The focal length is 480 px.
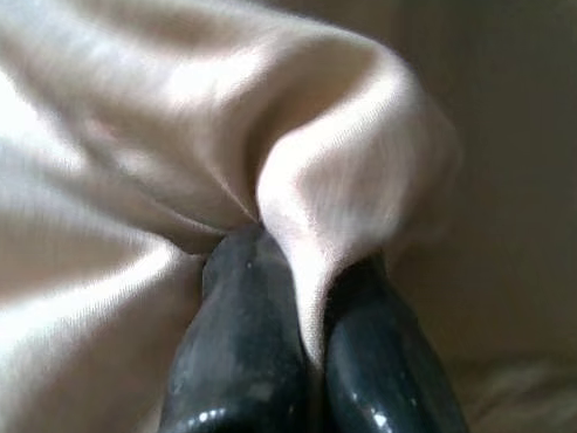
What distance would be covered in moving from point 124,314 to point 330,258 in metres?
0.039

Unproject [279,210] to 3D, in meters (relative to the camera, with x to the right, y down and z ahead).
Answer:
(-0.001, -0.001, 0.064)

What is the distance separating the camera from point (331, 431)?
57 mm

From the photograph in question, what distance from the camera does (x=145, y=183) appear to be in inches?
3.20

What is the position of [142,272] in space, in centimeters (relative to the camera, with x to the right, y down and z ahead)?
(-2.6, 1.0, 8.2)

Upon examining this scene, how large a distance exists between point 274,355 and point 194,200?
0.035 m

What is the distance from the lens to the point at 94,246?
0.081m

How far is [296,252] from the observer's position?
0.062 meters

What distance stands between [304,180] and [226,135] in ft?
0.054

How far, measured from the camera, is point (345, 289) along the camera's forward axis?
0.200ft

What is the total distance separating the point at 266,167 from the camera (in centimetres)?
6.6

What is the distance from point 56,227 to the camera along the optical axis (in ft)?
0.261

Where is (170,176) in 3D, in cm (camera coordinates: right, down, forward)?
(-2.0, -0.7, 8.0)

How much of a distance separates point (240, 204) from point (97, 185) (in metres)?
0.025

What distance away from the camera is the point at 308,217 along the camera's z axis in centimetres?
6.2

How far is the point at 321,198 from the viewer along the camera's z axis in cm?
6.2

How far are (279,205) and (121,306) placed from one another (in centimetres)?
3.5
